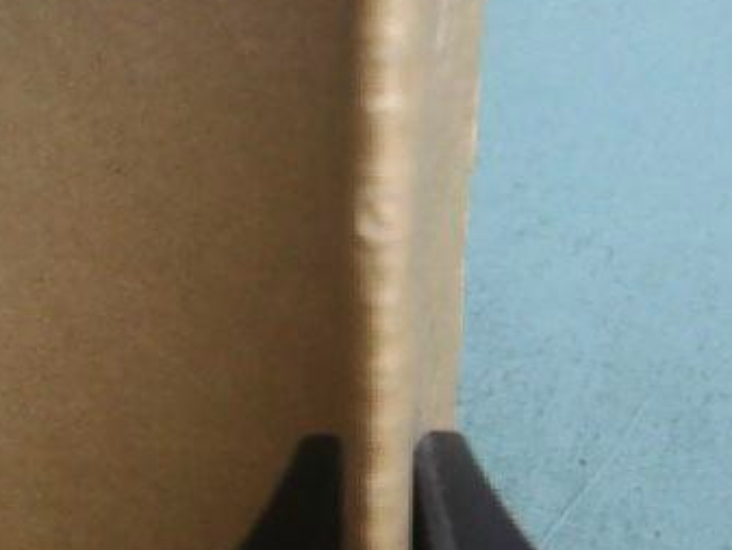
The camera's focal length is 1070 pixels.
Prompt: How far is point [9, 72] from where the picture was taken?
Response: about 163 mm

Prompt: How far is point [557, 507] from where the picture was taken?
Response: about 347 mm

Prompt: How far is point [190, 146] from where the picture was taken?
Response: about 162 mm

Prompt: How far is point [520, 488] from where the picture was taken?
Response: about 348 mm

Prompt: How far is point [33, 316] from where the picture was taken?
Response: about 173 mm

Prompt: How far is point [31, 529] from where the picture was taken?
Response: about 184 mm

